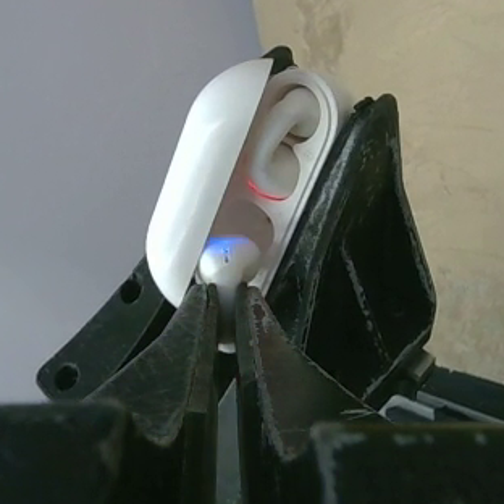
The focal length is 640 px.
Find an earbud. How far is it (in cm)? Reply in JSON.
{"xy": [293, 117], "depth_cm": 14.2}
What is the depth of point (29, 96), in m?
0.697
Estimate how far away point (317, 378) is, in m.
0.090
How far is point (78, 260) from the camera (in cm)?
71.0
